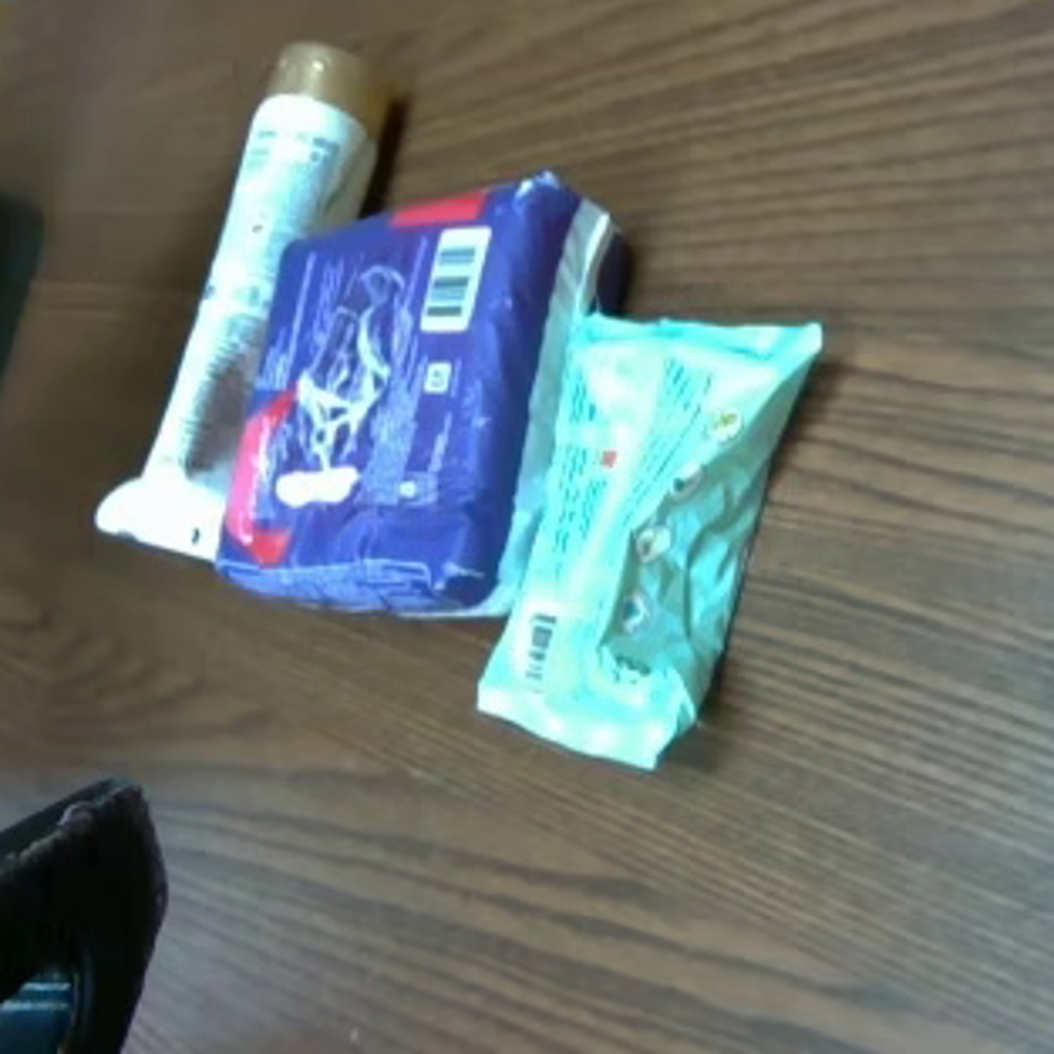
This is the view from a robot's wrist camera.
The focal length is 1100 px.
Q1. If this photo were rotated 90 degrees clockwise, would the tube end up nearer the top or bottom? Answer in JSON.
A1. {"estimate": "top"}

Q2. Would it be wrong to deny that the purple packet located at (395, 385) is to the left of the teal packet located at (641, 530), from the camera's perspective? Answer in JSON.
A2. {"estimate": "yes"}

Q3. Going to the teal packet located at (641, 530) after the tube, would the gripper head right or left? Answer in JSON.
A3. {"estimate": "right"}

